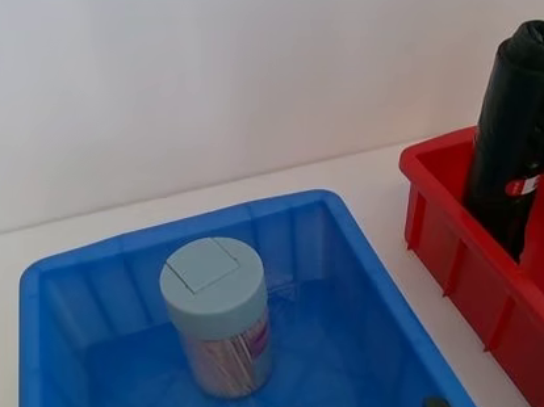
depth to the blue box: 287 mm
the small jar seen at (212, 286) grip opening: 42 mm
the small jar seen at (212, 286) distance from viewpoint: 234 mm
